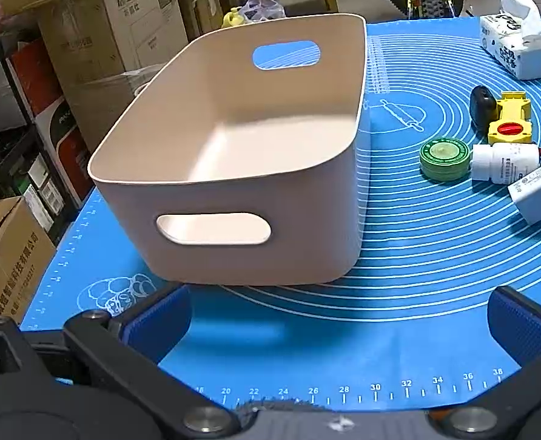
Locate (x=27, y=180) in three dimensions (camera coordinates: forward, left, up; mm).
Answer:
(1122, 678, 92)

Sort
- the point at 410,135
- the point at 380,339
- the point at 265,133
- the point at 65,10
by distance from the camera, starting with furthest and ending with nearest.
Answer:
the point at 65,10
the point at 265,133
the point at 410,135
the point at 380,339

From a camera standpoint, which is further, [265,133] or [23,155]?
[23,155]

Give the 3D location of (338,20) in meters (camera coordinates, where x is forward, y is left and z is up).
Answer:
(0.459, -0.070, 0.218)

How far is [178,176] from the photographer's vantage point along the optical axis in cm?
45.1

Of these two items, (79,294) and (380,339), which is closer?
(380,339)

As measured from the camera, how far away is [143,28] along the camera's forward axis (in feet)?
3.725

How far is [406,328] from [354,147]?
5.04 inches

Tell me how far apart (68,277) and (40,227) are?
30.49 inches

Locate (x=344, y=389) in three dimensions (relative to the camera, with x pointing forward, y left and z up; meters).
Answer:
(0.271, -0.044, -0.109)

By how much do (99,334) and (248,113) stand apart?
18.99 inches

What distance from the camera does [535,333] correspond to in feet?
0.324

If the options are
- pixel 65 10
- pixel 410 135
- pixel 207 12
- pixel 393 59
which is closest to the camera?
pixel 410 135

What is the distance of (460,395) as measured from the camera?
0.245 m

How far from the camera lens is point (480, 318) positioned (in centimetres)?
28.0

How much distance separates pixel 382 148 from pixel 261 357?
25.5cm

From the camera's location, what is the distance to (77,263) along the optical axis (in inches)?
16.73

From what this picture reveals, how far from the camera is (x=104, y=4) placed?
96.2 cm

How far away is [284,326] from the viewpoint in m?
0.319

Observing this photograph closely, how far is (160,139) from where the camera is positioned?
0.424 meters

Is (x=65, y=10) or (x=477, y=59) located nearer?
(x=477, y=59)

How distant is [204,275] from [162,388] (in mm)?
276

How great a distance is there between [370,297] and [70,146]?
1.204m
